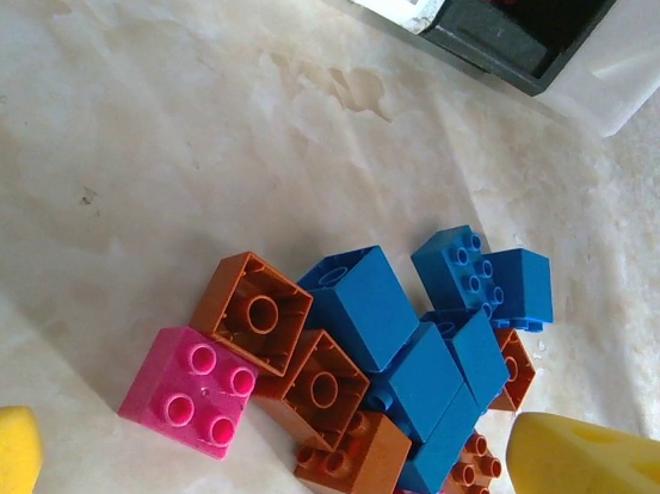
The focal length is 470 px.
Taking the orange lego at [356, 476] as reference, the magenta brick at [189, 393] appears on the left side in the photo.
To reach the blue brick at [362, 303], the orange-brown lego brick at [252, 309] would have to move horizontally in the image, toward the right.
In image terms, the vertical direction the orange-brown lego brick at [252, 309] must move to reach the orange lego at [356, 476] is down.
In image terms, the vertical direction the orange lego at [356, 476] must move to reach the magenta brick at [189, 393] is up.
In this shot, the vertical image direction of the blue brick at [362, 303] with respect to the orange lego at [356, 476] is up.
